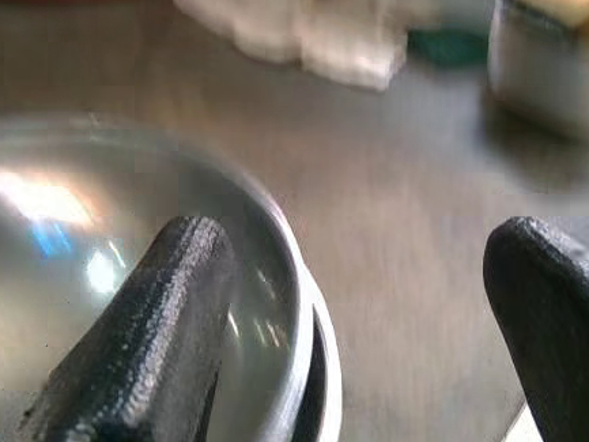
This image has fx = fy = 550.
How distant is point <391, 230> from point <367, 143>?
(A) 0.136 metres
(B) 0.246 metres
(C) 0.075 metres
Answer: (C) 0.075 metres
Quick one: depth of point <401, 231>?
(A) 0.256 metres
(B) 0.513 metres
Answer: (A) 0.256 metres
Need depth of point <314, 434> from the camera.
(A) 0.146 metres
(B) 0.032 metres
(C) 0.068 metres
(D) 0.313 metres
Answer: (A) 0.146 metres
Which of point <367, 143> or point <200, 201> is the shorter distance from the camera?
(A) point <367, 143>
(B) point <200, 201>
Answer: (B) point <200, 201>
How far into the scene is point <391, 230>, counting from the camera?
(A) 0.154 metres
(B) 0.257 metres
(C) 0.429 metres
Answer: (B) 0.257 metres
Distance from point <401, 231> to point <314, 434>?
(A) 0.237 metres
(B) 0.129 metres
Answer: (B) 0.129 metres
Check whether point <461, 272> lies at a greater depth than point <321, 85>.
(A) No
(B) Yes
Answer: (A) No
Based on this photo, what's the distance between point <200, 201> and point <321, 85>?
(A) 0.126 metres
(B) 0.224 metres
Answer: (B) 0.224 metres
